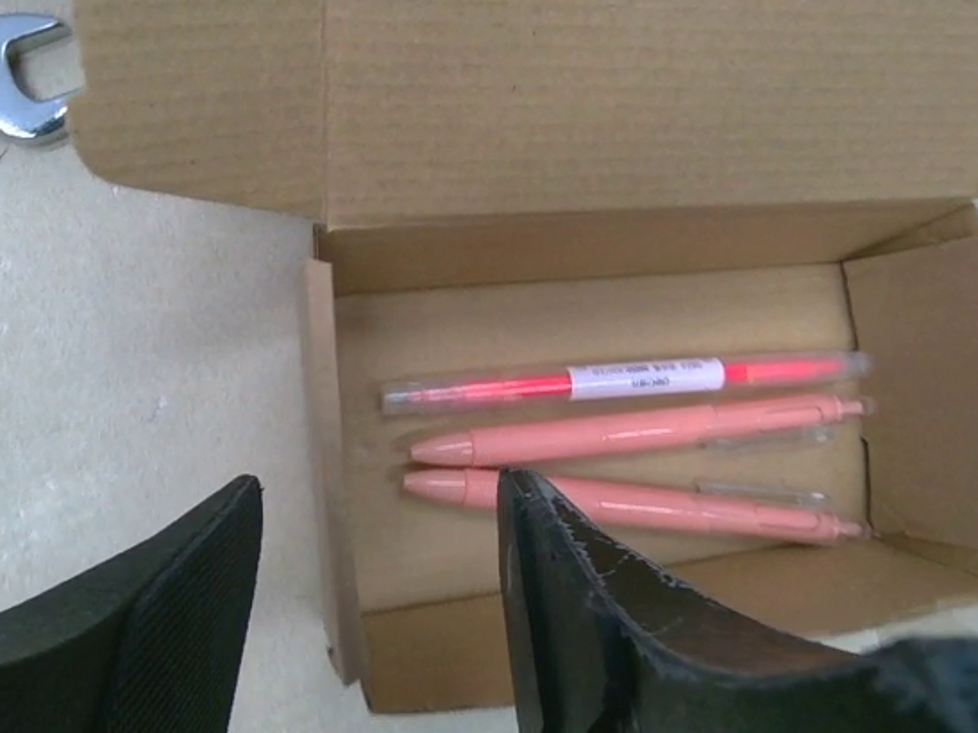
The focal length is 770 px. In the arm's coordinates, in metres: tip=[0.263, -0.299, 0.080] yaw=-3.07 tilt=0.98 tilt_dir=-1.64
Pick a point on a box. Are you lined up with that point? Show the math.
Box: pixel (637, 136)
Spot straight below the gripper: (352, 473)
Gap right in the image ≈ 0.054 m
Gap up in the image ≈ 0.074 m
Image right, in the arm's axes = (cos(yaw), sin(yaw)) = (cos(-3.07), sin(-3.07)) = (-0.997, -0.072)
Image up, in the arm's axes = (-sin(yaw), cos(yaw)) = (0.072, -0.997)
Move = gap right × image right + gap up × image up = 0.054 × (-0.997, -0.072) + 0.074 × (0.072, -0.997) = (-0.049, -0.078) m
New position = tip + move = (0.263, -0.299) + (-0.049, -0.078) = (0.214, -0.377) m
Length of the move = √((-0.049)² + (-0.078)²) = 0.092 m
Lined up (within 0.02 m)? 0.092 ≥ 0.02, so no
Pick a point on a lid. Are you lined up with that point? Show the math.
Lid: pixel (358, 72)
Spot straight below the gripper: (352, 473)
Gap right in the image ≈ -0.008 m
Gap up in the image ≈ 0.078 m
Image right, in the arm's axes = (cos(yaw), sin(yaw)) = (cos(-3.07), sin(-3.07)) = (-0.997, -0.072)
Image up, in the arm's axes = (-sin(yaw), cos(yaw)) = (0.072, -0.997)
Move = gap right × image right + gap up × image up = -0.008 × (-0.997, -0.072) + 0.078 × (0.072, -0.997) = (0.014, -0.077) m
New position = tip + move = (0.263, -0.299) + (0.014, -0.077) = (0.277, -0.376) m
Length of the move = √(0.014² + (-0.077)²) = 0.078 m
Lined up (within 0.02 m)? 0.078 ≥ 0.02, so no
